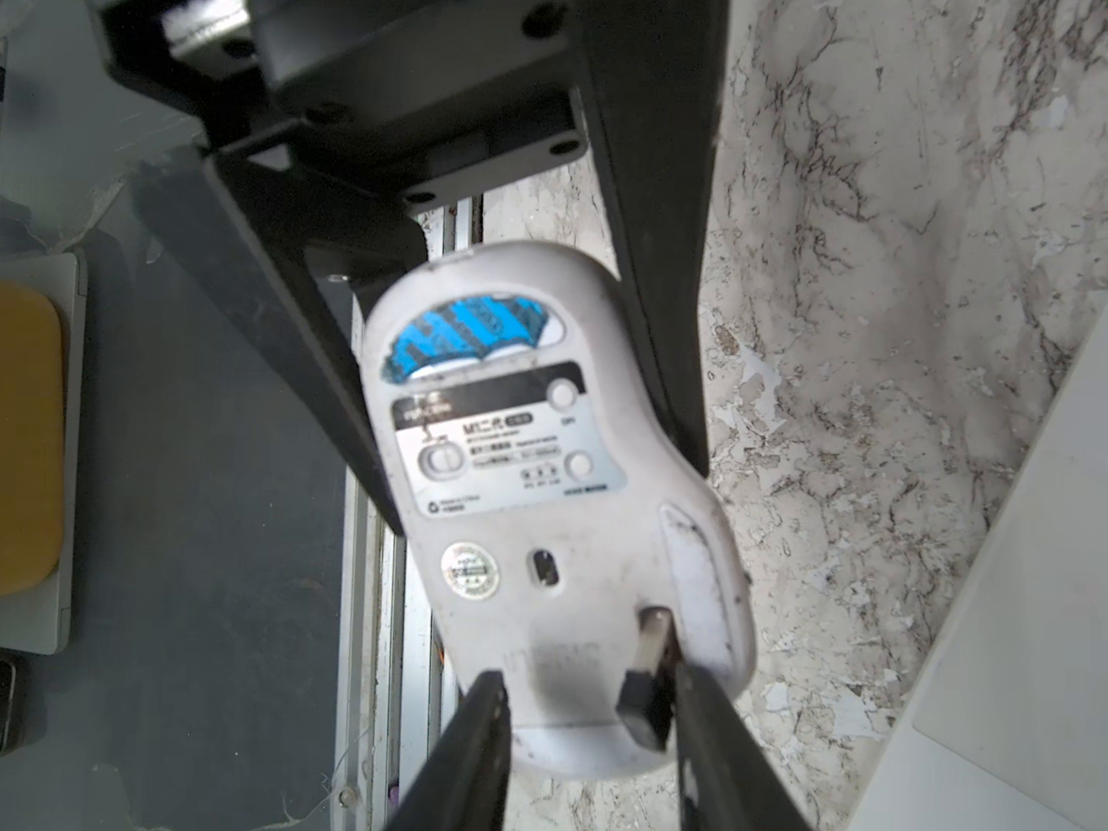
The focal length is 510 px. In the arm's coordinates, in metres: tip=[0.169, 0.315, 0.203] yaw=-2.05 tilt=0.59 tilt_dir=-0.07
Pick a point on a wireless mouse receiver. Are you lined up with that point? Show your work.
Wireless mouse receiver: pixel (650, 672)
Where the gripper would land: (585, 701)
Gap right in the image ≈ 0.014 m
Gap up in the image ≈ 0.011 m
Image right, in the arm's axes = (cos(yaw), sin(yaw)) = (cos(-2.05), sin(-2.05)) = (-0.461, -0.887)
Image up, in the arm's axes = (-sin(yaw), cos(yaw)) = (0.887, -0.461)
Move = gap right × image right + gap up × image up = 0.014 × (-0.461, -0.887) + 0.011 × (0.887, -0.461) = (0.003, -0.017) m
Goal = tip + move = (0.169, 0.315) + (0.003, -0.017) = (0.172, 0.298) m
Length of the move = √(0.003² + (-0.017)²) = 0.017 m
Lined up (within 0.02 m)? 0.017 < 0.02, so yes
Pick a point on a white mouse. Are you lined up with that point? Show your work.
White mouse: pixel (525, 466)
Where the gripper would land: (585, 701)
Gap right in the image ≈ -0.009 m
Gap up in the image ≈ 0.041 m
Image right, in the arm's axes = (cos(yaw), sin(yaw)) = (cos(-2.05), sin(-2.05)) = (-0.461, -0.887)
Image up, in the arm's axes = (-sin(yaw), cos(yaw)) = (0.887, -0.461)
Move = gap right × image right + gap up × image up = -0.009 × (-0.461, -0.887) + 0.041 × (0.887, -0.461) = (0.041, -0.011) m
Goal = tip + move = (0.169, 0.315) + (0.041, -0.011) = (0.210, 0.304) m
Length of the move = √(0.041² + (-0.011)²) = 0.042 m
Lined up (within 0.02 m)? 0.042 ≥ 0.02, so no
